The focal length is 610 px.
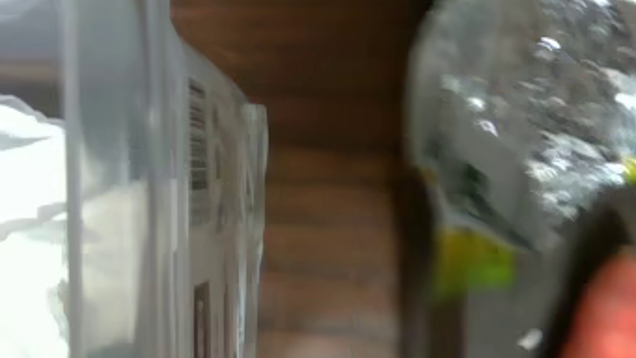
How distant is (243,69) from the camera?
15.5 cm

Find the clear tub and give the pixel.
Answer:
(109,176)

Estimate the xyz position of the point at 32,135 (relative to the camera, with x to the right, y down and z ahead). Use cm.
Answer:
(-6.9, -1.0, 15.2)

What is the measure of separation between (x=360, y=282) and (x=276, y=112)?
0.05 m

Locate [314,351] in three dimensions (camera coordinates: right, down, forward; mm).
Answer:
(-1, 44, 152)

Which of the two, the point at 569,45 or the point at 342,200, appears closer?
the point at 569,45

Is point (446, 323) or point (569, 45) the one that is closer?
point (569, 45)

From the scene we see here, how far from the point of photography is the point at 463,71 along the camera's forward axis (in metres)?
0.10

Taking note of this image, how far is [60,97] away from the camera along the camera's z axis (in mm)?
160

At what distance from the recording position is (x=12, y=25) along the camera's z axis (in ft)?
0.54

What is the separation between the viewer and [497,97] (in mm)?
105

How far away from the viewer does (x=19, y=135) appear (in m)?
0.15

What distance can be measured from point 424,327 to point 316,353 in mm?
28

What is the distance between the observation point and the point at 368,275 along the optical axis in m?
0.15

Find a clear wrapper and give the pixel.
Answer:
(222, 271)

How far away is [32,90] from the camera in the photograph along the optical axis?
162mm

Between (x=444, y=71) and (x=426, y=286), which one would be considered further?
(x=426, y=286)

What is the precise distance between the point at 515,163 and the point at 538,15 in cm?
3.2

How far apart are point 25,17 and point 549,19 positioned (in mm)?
128
